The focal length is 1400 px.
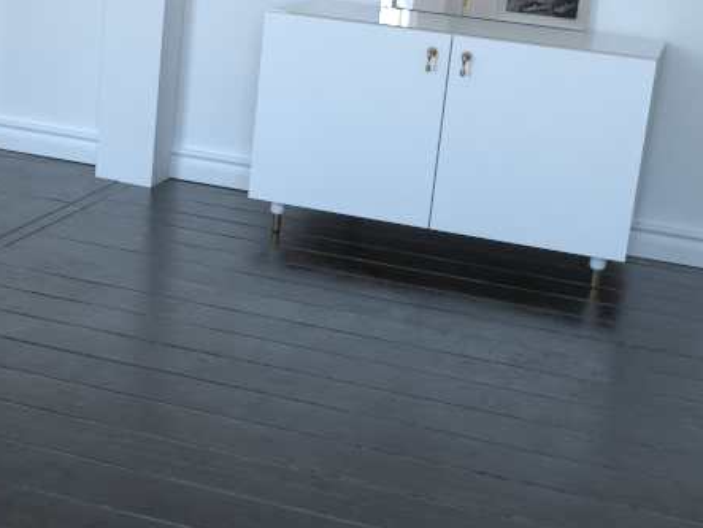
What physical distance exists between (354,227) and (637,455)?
5.93 ft

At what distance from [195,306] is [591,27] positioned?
1745 mm

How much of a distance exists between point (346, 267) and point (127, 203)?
90 cm

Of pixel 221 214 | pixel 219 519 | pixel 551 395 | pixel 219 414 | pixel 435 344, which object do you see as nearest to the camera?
pixel 219 519

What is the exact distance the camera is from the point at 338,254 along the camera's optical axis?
4.46 metres

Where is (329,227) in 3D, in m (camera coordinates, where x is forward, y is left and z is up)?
(4.76, 0.08, 0.13)

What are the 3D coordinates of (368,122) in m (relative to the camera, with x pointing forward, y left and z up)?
(4.38, -0.05, 0.44)

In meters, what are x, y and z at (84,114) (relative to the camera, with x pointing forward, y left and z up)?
(5.24, 1.01, 0.57)

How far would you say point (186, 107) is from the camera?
5122 mm

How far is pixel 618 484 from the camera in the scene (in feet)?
9.93

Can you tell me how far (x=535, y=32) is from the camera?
7294mm

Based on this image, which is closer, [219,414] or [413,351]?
[219,414]

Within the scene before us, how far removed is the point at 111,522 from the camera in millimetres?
2589

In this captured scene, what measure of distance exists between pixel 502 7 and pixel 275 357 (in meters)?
1.75

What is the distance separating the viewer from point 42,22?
5.19 m

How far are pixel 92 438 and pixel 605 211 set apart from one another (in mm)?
1930

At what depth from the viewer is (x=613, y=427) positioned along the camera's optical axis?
3331 mm

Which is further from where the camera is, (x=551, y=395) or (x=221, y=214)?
(x=221, y=214)

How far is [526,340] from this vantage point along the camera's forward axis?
12.7 feet

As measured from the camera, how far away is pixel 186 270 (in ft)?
13.5

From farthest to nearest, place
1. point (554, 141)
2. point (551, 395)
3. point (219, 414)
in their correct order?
1. point (554, 141)
2. point (551, 395)
3. point (219, 414)

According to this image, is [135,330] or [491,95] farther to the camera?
[491,95]

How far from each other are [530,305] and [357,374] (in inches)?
34.7
